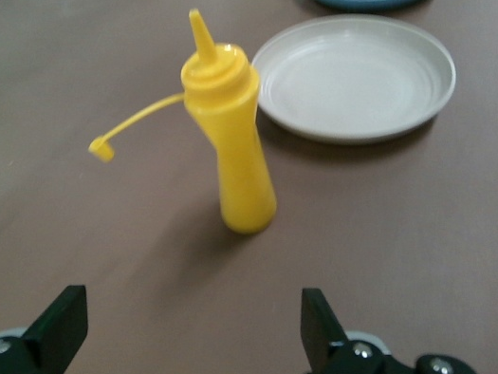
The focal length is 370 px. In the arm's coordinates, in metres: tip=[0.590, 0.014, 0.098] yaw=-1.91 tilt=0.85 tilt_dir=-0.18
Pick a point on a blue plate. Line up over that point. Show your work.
Blue plate: pixel (350, 3)
Going straight down, the gripper lands at: (233, 353)
Gap right in the image ~ 0.168 m
Gap up in the image ~ 0.398 m
Image right, in the arm's axes = (cos(yaw), sin(yaw)) = (cos(-1.91), sin(-1.91)) = (-0.333, -0.943)
Image up, in the arm's axes = (-sin(yaw), cos(yaw)) = (0.943, -0.333)
Move = gap right * image right + gap up * image up = 0.168 * (-0.333, -0.943) + 0.398 * (0.943, -0.333) = (0.319, -0.291) m
Goal = tip + move = (0.590, 0.014) + (0.319, -0.291) = (0.909, -0.277) m
Distance to move = sqrt(0.319**2 + (-0.291)**2) = 0.432 m
Lined up before moving (within 0.02 m)? 0.432 >= 0.02, so no
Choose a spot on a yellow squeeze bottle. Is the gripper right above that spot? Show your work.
Yellow squeeze bottle: pixel (220, 80)
Going straight down, the gripper lands at: (233, 353)
Gap right in the image ~ 0.020 m, ignoring height (the point only appears left of the landing spot because of the viewpoint)
Gap up in the image ~ 0.094 m
Image right, in the arm's axes = (cos(yaw), sin(yaw)) = (cos(-1.91), sin(-1.91)) = (-0.333, -0.943)
Image up, in the arm's axes = (-sin(yaw), cos(yaw)) = (0.943, -0.333)
Move = gap right * image right + gap up * image up = 0.020 * (-0.333, -0.943) + 0.094 * (0.943, -0.333) = (0.082, -0.050) m
Goal = tip + move = (0.590, 0.014) + (0.082, -0.050) = (0.672, -0.036) m
Distance to move = sqrt(0.082**2 + (-0.050)**2) = 0.096 m
Lined up (within 0.02 m)? 0.096 >= 0.02, so no
